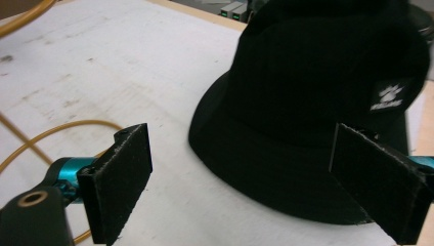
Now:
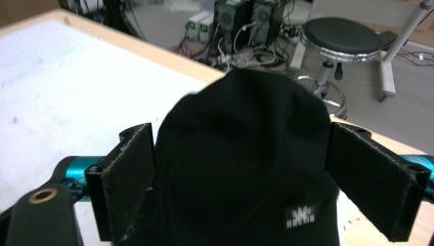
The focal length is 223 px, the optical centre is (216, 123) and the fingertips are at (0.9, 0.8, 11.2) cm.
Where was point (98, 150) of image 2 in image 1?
[165, 82]
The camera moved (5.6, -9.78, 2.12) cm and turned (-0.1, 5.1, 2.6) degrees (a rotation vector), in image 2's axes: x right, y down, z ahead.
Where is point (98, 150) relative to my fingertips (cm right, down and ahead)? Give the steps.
In image 1: (165, 82)
Lens distortion: small
Without the rotation = (165, 82) rotated by (0.1, -5.1, -2.6) degrees = (142, 83)
Disparity in y = 83 - 150 = -67 px
Pixels from centre = 83 - 123 = -40 px
Depth = (focal length * move down - pixels from centre * move ahead) / disparity = (223 * (-9.78) - (-40) * 2.12) / (-67) = (-2180.94 - (-84.8)) / (-67) = -2096.14 / (-67) = 31.3 cm
Right of the camera = (x - centre x) * depth / focal length = (98 - 216) * 31.3 / 223 = -16.6 cm
Down from the camera = (y - centre y) * depth / focal length = (150 - 123) * 31.3 / 223 = 3.8 cm
Offset = (right, down, depth) - fingertips = (-16.6, 3.8, 31.3) - (0.9, 0.8, 11.2) = (-17.5, 3.0, 20.1) cm
Between the fingers? no
